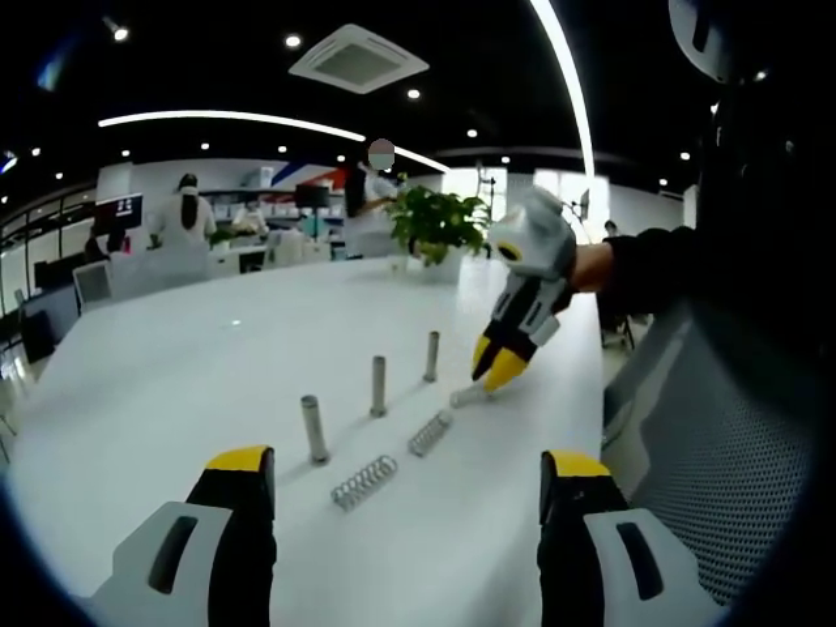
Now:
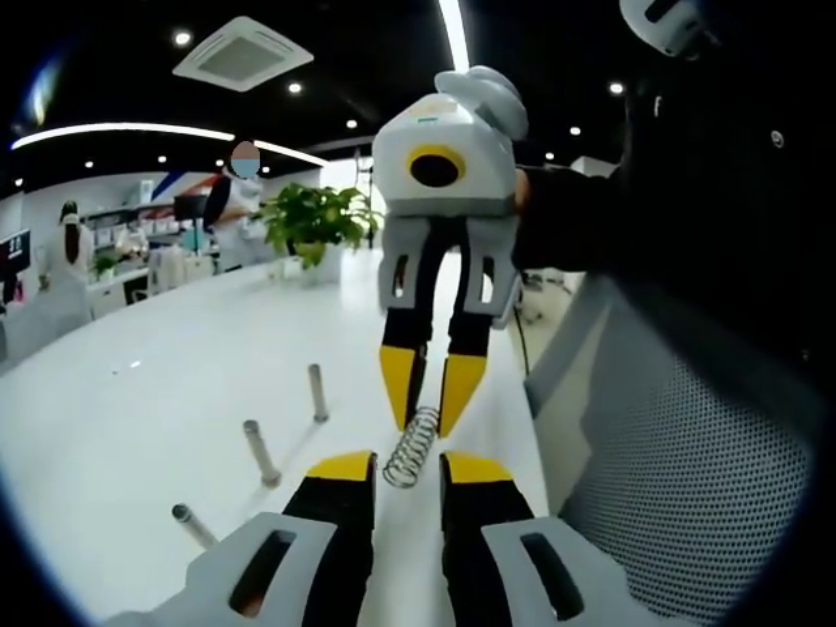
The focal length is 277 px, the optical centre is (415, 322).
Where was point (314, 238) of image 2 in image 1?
[438, 239]
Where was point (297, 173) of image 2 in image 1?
[422, 176]
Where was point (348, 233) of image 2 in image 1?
[469, 238]
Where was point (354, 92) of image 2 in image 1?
[473, 103]
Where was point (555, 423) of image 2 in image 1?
[622, 428]
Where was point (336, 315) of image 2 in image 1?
[451, 309]
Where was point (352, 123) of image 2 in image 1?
[472, 132]
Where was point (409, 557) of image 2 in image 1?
[473, 492]
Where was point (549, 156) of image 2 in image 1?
[662, 182]
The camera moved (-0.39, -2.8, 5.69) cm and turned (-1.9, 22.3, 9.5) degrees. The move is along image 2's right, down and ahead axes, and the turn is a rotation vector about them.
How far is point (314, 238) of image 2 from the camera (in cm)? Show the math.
In image 1: (438, 239)
Lens distortion: too large to triangulate
Depth ≈ 75.6 cm
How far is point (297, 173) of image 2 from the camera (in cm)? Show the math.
In image 1: (422, 176)
Lens distortion: too large to triangulate
Depth ≈ 443.7 cm
